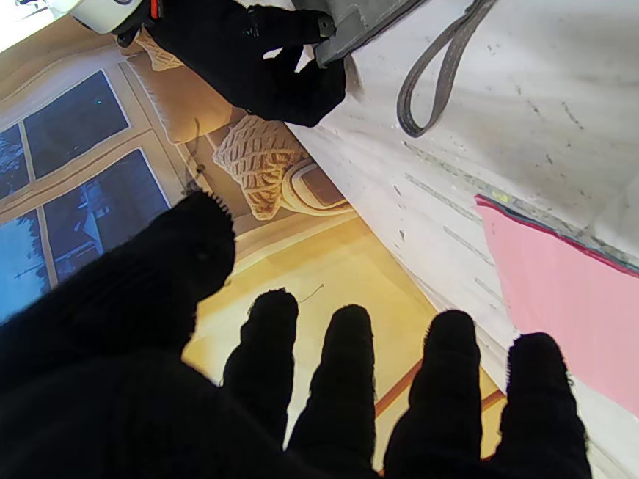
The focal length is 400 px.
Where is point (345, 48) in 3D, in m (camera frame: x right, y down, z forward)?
(0.019, -0.141, 0.297)

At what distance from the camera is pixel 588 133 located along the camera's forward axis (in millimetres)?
172

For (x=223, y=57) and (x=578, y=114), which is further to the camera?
(x=223, y=57)

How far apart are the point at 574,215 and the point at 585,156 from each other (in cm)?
3.9

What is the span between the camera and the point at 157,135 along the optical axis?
0.76 m

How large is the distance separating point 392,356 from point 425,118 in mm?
351

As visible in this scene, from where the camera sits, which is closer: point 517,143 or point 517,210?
point 517,143

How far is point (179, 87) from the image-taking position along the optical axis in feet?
2.71

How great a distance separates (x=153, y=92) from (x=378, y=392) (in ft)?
2.38

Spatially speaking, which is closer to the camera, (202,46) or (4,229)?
(202,46)

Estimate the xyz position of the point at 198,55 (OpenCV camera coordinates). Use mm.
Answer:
(-81, -123, 267)

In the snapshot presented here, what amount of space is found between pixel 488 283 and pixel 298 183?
41.1 cm

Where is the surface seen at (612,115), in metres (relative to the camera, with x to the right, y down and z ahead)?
(0.114, -0.048, 0.157)

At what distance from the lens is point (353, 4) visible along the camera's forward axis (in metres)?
0.26

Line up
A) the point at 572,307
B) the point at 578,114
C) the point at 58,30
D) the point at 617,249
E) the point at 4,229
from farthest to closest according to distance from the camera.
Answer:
the point at 58,30 → the point at 4,229 → the point at 572,307 → the point at 617,249 → the point at 578,114

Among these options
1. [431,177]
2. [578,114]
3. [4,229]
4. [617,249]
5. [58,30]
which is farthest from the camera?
[58,30]

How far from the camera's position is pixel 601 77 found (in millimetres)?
152

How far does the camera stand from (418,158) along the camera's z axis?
328mm

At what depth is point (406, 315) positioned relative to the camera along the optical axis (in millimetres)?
564

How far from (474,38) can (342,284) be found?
42.3cm

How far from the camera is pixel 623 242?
0.19 metres

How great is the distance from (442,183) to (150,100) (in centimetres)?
70.5

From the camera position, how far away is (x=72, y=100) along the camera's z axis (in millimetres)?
848
